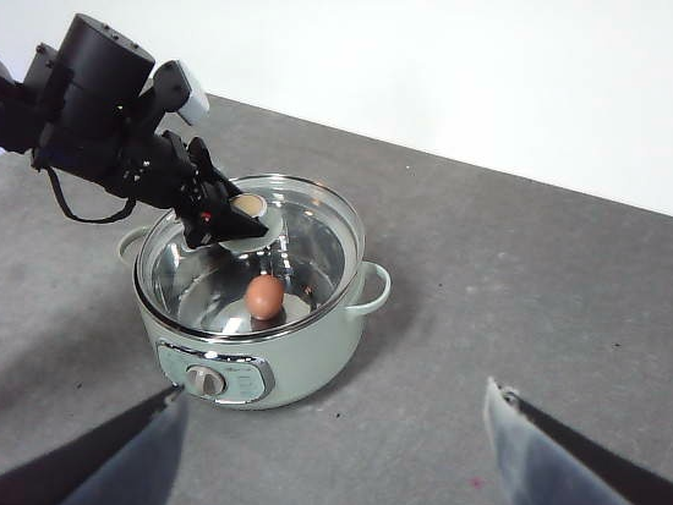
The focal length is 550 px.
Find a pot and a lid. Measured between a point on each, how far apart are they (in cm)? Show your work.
Pot: at (241, 361), depth ≈ 51.4 cm
Lid: at (192, 287), depth ≈ 64.6 cm
Offset across the image ≈ 10.8 cm
Depth offset = 64.6 - 51.4 = 13.2 cm
Straight-line distance = sqrt(offset across the image^2 + depth offset^2) = sqrt(10.8^2 + 13.2^2) = 17.1 cm
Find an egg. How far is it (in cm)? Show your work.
Pixel: (266, 287)
Opposite edges: (264, 275), (264, 319)
Apparent size = 319 - 275 = 44 px
True size ≈ 4.9 cm
Depth = focal length * true size / apparent size = 550 * 4.9 / 44 = 61.2 cm
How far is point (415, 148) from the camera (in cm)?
94.2
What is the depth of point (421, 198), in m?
0.84
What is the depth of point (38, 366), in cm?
64.5
